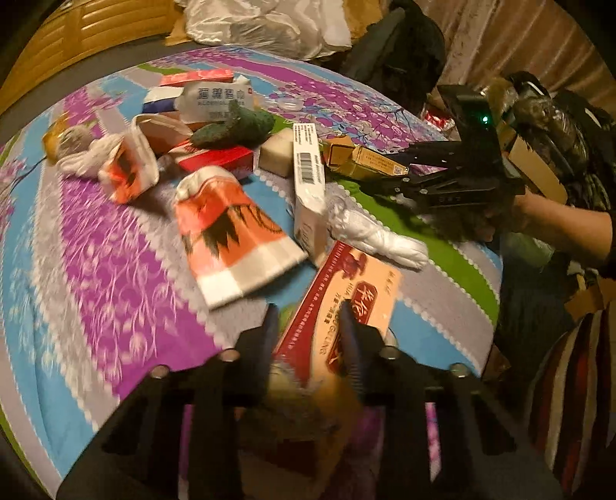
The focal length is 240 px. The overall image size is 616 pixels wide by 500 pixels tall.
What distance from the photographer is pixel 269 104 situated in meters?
0.29

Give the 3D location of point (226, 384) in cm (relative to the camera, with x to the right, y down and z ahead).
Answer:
(-2.8, 4.3, 6.6)

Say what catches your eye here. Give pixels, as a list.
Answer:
- red box [369, 291]

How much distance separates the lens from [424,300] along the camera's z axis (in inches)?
6.63

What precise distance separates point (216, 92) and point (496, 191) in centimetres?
26.6

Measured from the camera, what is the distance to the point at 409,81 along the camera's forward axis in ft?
3.28

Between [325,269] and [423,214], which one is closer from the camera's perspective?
[325,269]

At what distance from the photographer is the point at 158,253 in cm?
13.4

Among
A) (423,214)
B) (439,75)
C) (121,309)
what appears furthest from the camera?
(439,75)

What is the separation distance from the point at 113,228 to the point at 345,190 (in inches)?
7.89

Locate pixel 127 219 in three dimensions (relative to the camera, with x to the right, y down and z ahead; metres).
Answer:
(-0.139, -0.027, 0.139)

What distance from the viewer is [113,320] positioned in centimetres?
10.1

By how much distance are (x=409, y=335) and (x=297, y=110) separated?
1.043 feet

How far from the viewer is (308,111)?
30.3 centimetres

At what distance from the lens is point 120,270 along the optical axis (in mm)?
119

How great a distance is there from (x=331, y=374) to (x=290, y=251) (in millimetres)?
71

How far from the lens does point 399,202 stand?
0.22 m

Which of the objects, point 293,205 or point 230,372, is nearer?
point 230,372
